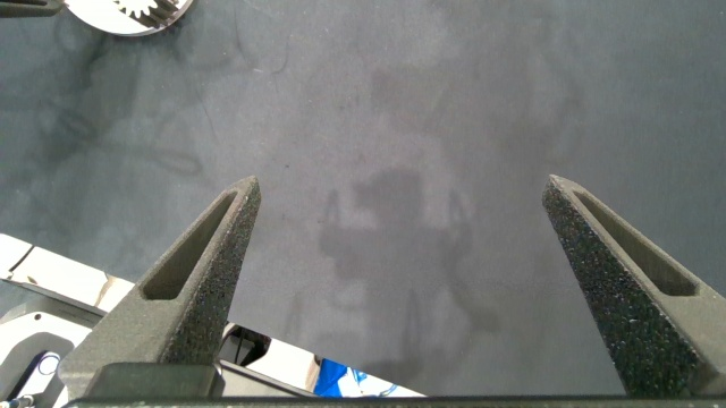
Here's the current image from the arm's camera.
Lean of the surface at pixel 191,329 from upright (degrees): 5°
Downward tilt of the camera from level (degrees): 83°
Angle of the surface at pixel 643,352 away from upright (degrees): 0°
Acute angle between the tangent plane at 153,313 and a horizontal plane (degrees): 65°
